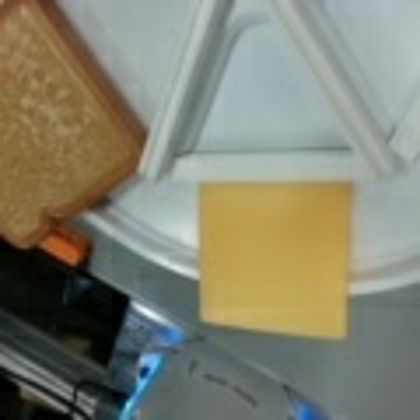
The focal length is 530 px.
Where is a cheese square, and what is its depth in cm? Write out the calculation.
Position in the image: (274, 257)
Endpoints: (201, 260), (348, 260)
Apparent size = 348 - 201 = 147 px
Real size ≈ 6.2 cm
Distance = focal length × real size / apparent size = 530 × 6.2 / 147 = 22.4 cm
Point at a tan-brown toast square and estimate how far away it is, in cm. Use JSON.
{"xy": [50, 117], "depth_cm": 21.8}
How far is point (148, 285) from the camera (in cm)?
36.9
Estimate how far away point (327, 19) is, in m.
0.178
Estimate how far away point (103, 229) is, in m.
0.244
